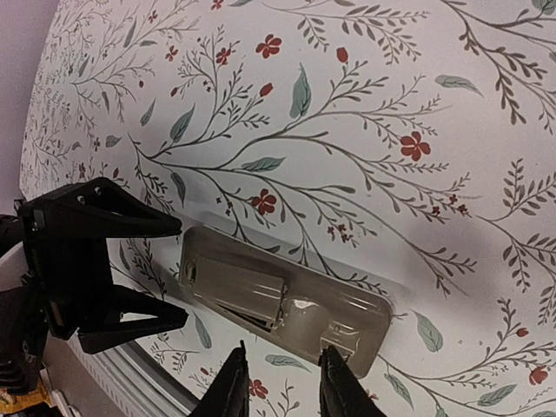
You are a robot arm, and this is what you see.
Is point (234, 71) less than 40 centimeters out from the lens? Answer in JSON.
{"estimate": true}
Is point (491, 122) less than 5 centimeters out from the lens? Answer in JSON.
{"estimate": false}
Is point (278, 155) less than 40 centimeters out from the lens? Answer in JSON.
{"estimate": true}
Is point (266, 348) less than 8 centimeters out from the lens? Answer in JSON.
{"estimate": false}
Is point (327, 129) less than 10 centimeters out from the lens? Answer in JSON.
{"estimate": false}
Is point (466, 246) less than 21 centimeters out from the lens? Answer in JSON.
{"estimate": true}
